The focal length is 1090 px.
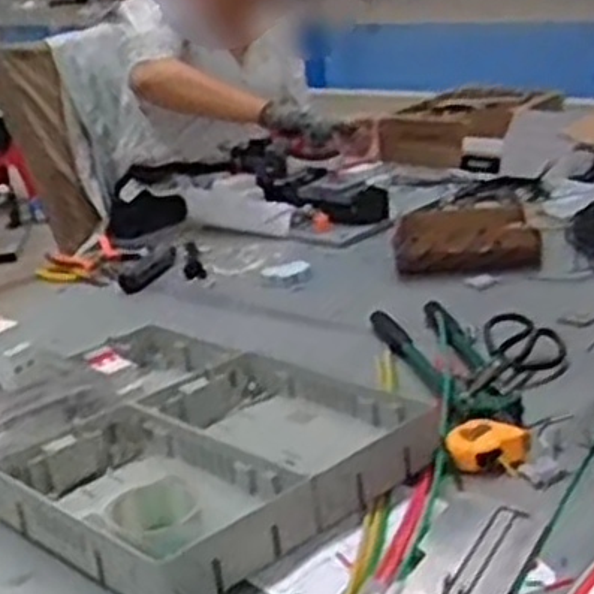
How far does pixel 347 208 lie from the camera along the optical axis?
1870 mm

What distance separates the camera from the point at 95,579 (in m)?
0.959

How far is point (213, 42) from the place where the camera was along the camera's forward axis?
2.128 metres

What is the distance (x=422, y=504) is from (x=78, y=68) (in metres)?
1.631

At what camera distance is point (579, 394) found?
119.4 cm

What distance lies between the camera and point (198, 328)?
1647mm

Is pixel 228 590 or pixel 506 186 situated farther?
pixel 506 186

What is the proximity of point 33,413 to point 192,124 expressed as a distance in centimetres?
104.4

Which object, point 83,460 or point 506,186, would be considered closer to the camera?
point 83,460

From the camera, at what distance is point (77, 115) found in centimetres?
240.6

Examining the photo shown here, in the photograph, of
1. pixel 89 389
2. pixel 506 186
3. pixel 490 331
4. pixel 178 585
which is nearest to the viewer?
pixel 178 585

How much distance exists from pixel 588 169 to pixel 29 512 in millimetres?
1229

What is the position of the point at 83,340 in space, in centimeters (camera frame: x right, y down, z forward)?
(-33.9, 6.9, 174.0)

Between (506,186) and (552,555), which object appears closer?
(552,555)

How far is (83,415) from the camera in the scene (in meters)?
1.183

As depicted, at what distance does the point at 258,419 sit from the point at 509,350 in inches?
12.62

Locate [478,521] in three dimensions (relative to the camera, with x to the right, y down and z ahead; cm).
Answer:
(16.1, 20.0, 95.7)

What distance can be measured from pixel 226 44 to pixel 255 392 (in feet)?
3.529

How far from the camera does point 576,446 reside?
3.549 feet

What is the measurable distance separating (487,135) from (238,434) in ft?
3.551

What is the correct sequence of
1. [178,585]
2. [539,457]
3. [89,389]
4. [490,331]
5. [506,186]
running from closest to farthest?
1. [178,585]
2. [539,457]
3. [89,389]
4. [490,331]
5. [506,186]

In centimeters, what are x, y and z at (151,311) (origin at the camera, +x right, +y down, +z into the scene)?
(-22.4, 2.4, 169.7)

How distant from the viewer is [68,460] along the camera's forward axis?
1125 millimetres
